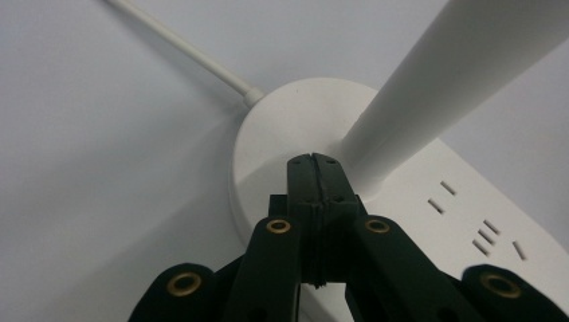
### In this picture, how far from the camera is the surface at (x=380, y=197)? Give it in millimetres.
About 121 mm

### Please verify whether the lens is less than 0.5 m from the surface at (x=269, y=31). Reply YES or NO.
YES

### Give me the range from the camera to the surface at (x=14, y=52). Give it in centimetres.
About 14.6 cm

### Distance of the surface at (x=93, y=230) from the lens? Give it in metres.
About 0.119 m

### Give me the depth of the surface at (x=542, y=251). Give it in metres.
About 0.127 m

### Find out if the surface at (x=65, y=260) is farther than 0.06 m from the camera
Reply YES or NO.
YES

